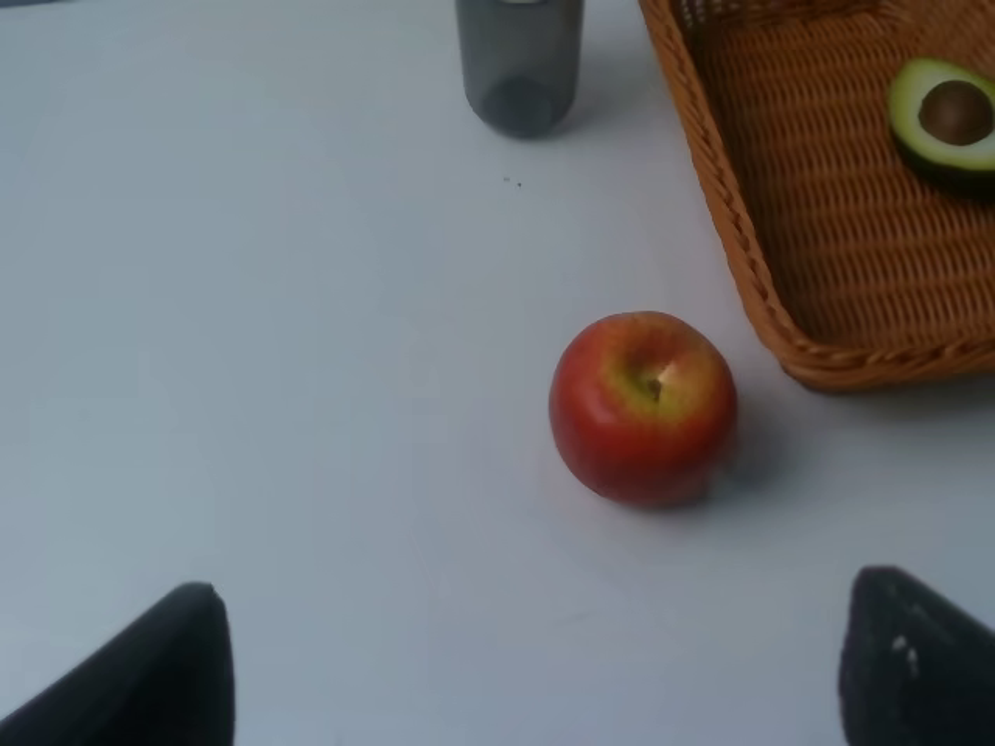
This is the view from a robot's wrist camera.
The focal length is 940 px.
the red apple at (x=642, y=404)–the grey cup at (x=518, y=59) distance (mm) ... 206
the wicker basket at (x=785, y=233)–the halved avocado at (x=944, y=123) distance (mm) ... 89
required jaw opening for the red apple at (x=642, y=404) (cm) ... 8
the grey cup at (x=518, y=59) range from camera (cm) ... 48
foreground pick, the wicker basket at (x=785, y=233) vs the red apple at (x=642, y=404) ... red apple
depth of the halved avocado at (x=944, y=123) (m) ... 0.47
